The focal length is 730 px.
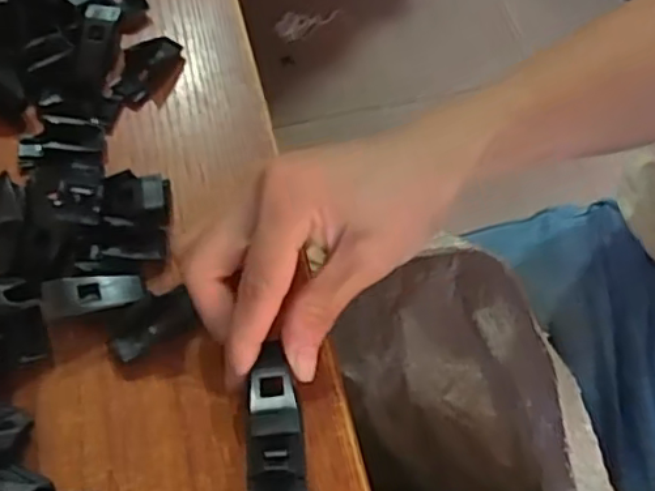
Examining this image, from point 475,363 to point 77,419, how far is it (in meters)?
0.244

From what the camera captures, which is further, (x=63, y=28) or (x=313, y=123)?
(x=313, y=123)

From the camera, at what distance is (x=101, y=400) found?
0.286 meters

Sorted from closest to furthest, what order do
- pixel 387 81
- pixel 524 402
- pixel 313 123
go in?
pixel 524 402, pixel 313 123, pixel 387 81

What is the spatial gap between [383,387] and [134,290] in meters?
0.207

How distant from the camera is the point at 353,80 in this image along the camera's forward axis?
3.777 ft

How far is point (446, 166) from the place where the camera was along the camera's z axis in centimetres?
28.5

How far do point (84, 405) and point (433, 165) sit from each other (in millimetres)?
166

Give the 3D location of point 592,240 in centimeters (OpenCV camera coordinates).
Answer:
(15.5, -0.4, 44.9)

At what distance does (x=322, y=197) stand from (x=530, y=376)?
0.188 metres

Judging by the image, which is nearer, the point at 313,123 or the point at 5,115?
the point at 5,115

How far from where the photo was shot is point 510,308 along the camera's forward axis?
0.407m

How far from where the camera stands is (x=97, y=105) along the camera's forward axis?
0.350 metres

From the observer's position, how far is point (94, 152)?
0.331 m

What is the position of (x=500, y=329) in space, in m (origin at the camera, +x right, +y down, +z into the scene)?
(0.093, 0.045, 0.414)

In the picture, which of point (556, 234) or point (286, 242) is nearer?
point (286, 242)

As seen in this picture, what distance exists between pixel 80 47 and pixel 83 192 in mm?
85

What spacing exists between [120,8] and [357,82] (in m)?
0.801

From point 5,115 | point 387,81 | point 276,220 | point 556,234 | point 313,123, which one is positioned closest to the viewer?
point 276,220

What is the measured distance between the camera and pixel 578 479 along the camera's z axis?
34.9 centimetres

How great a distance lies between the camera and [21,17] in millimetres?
352

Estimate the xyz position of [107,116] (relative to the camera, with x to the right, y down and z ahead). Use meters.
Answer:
(-0.108, -0.063, 0.346)

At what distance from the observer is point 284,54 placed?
1132 millimetres
